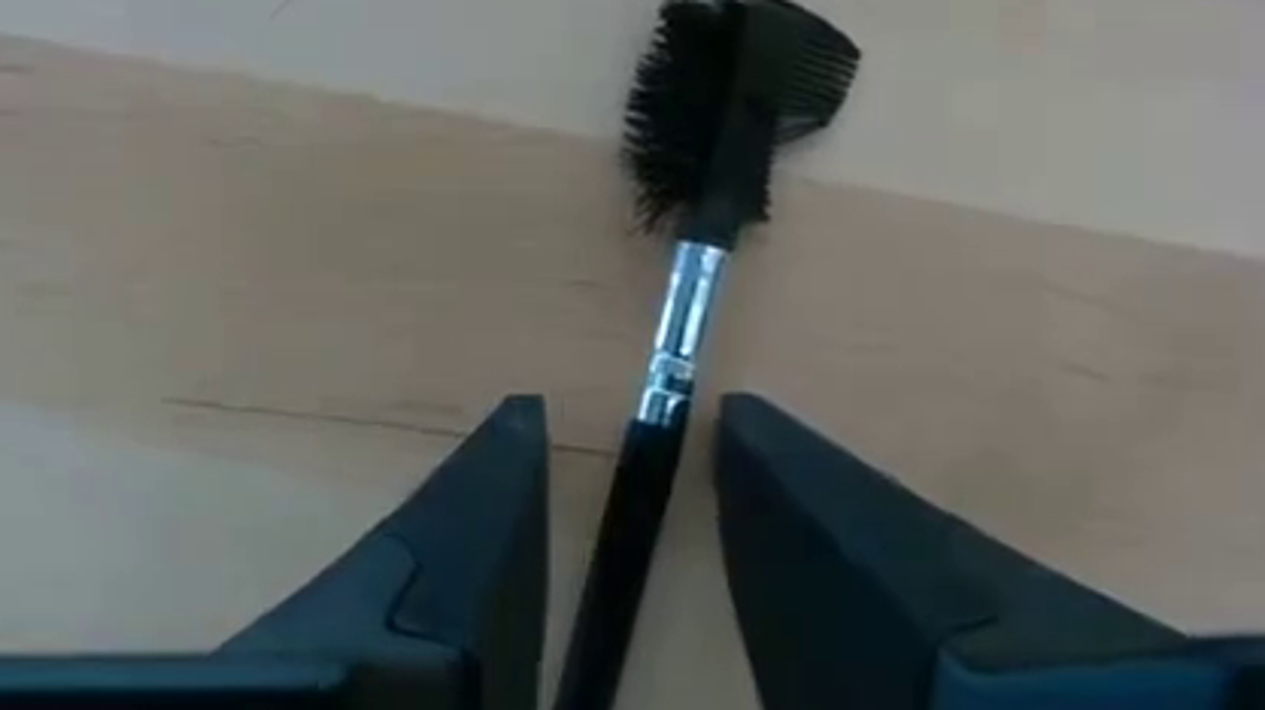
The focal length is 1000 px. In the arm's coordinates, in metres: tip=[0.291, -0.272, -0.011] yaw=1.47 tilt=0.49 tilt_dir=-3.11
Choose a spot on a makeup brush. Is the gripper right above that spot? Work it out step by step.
Makeup brush: at (690, 259)
Spot straight below the gripper: (651, 447)
Offset right in the picture: about 0.004 m
Offset up in the picture: about 0.021 m
Picture right, in the arm's axes = (cos(yaw), sin(yaw)) = (cos(1.47), sin(1.47)) = (0.101, 0.995)
Picture up, in the arm's axes = (-sin(yaw), cos(yaw)) = (-0.995, 0.101)
Move = offset right * picture right + offset up * picture up = 0.004 * (0.101, 0.995) + 0.021 * (-0.995, 0.101) = (-0.020, 0.006) m
Target = tip + move = (0.291, -0.272) + (-0.020, 0.006) = (0.271, -0.266) m
Length of the move = sqrt((-0.020)^2 + 0.006^2) = 0.021 m
Lined up (within 0.02 m)? 0.021 >= 0.02, so no
